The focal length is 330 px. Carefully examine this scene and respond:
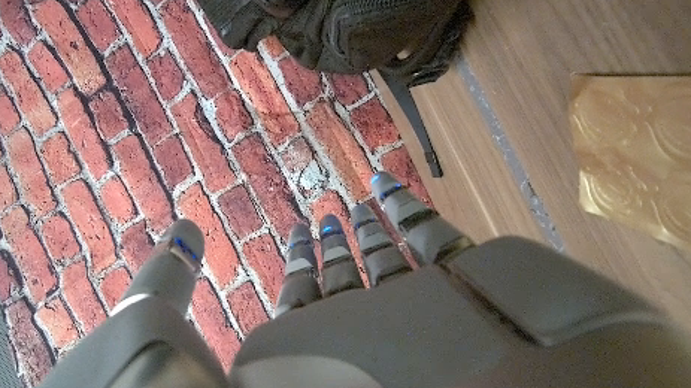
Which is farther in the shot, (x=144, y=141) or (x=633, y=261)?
(x=144, y=141)

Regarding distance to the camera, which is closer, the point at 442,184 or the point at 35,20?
the point at 442,184

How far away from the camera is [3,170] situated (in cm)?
56.7

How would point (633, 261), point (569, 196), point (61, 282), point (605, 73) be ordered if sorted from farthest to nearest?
point (61, 282), point (569, 196), point (633, 261), point (605, 73)

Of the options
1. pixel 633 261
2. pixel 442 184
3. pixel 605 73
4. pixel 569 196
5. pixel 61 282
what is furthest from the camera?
pixel 61 282

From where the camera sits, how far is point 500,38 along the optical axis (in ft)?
0.829

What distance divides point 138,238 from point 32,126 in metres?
0.314

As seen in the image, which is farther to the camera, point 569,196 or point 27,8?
point 27,8

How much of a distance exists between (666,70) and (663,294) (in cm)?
12.2

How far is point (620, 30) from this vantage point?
17.7 cm

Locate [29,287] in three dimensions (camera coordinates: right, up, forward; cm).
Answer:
(-60.7, -16.4, 54.3)

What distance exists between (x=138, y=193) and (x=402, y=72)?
52.4 cm

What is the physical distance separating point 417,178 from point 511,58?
32.8cm

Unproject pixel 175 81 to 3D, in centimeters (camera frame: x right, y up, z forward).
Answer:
(-32.0, 19.4, 58.7)

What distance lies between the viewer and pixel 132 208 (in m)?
0.568

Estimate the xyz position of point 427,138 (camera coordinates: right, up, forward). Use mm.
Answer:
(102, 66, 458)

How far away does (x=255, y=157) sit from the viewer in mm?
575

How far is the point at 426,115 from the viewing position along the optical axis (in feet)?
1.436

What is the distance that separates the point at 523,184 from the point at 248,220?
41.6 cm

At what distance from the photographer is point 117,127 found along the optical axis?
0.580m

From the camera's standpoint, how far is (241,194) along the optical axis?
570 millimetres

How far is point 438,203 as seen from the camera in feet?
1.764
